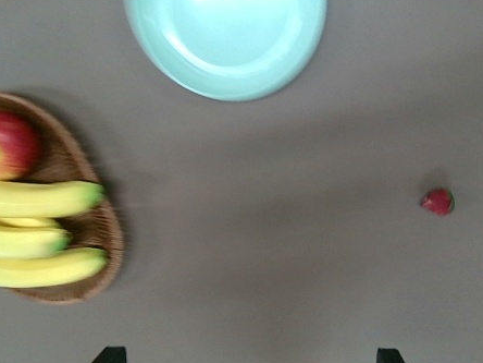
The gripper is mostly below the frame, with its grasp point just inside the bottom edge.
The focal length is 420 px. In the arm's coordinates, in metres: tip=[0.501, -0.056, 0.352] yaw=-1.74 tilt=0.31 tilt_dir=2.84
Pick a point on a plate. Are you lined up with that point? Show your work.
Plate: at (223, 10)
Going straight down, the gripper lands at: (282, 134)
Error right in the image ≈ -0.060 m
Error up in the image ≈ 0.134 m
Image right, in the arm's axes = (cos(yaw), sin(yaw)) = (cos(-1.74), sin(-1.74)) = (-0.168, -0.986)
Image up, in the arm's axes = (-sin(yaw), cos(yaw)) = (0.986, -0.168)
Move = error right × image right + error up × image up = -0.060 × (-0.168, -0.986) + 0.134 × (0.986, -0.168) = (0.142, 0.037) m
Goal = tip + move = (0.501, -0.056) + (0.142, 0.037) = (0.643, -0.019) m
Distance to move = √(0.142² + 0.037²) = 0.147 m
Lined up (within 0.02 m)? 0.147 ≥ 0.02, so no
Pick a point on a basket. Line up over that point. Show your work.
Basket: at (94, 214)
Going straight down, the gripper lands at: (282, 134)
Error right in the image ≈ -0.234 m
Error up in the image ≈ -0.094 m
Image right, in the arm's axes = (cos(yaw), sin(yaw)) = (cos(-1.74), sin(-1.74)) = (-0.168, -0.986)
Image up, in the arm's axes = (-sin(yaw), cos(yaw)) = (0.986, -0.168)
Move = error right × image right + error up × image up = -0.234 × (-0.168, -0.986) + (-0.094) × (0.986, -0.168) = (-0.053, 0.247) m
Goal = tip + move = (0.501, -0.056) + (-0.053, 0.247) = (0.448, 0.191) m
Distance to move = √((-0.053)² + 0.247²) = 0.253 m
Already lined up (within 0.02 m)? 0.253 ≥ 0.02, so no
